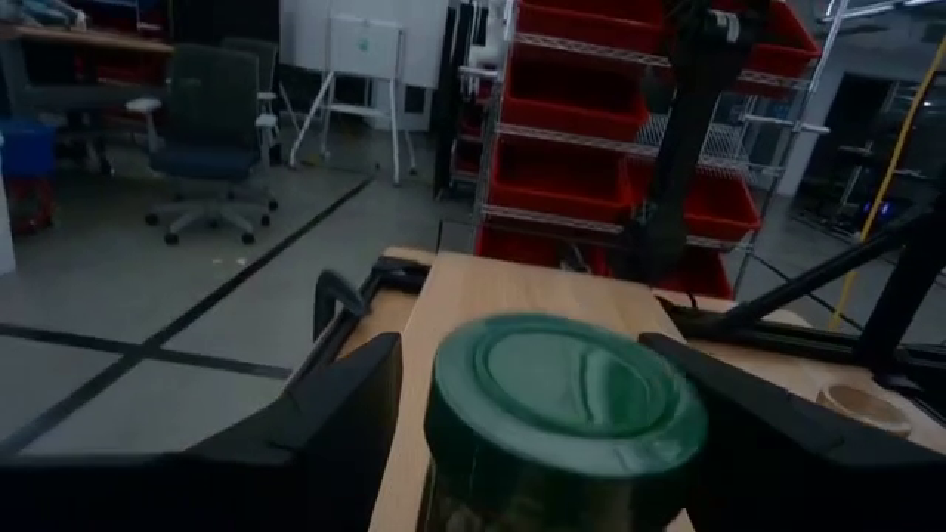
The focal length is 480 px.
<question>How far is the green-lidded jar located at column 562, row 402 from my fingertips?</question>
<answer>3.6 cm</answer>
